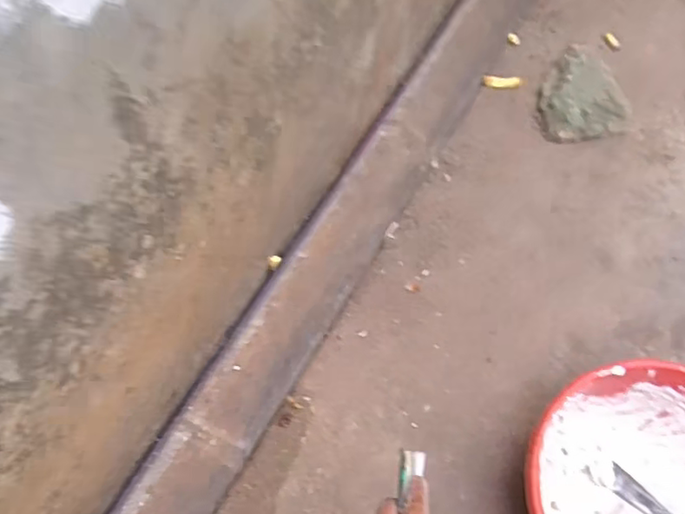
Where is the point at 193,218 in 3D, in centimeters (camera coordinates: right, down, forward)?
(-11.7, -2.8, 48.8)

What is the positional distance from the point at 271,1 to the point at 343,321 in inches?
14.72

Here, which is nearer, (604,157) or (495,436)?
(495,436)

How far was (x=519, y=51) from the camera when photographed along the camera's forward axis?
3.068 feet

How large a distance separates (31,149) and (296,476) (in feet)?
1.484

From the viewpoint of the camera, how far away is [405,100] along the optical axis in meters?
0.790

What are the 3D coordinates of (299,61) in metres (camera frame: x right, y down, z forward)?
(-0.035, -0.161, 0.537)

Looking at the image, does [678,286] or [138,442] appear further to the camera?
[678,286]

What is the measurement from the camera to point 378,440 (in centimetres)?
65.5

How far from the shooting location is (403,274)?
0.757 m

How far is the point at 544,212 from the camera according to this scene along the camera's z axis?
79.8 centimetres

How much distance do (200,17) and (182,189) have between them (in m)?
0.118

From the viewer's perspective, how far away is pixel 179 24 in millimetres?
383

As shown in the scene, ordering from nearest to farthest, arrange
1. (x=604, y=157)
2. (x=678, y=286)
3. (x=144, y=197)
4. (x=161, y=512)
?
(x=144, y=197) < (x=161, y=512) < (x=678, y=286) < (x=604, y=157)

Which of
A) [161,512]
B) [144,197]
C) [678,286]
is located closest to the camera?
[144,197]

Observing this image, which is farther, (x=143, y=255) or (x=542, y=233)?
(x=542, y=233)

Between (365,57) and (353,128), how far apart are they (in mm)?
86

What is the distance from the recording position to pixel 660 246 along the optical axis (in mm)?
777

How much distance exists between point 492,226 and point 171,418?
1.512 ft

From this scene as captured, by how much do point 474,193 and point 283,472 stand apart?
1.433 ft

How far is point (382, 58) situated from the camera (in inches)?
28.57

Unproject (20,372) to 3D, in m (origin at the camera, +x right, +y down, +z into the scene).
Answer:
(-0.201, 0.074, 0.375)

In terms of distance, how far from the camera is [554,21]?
37.93 inches
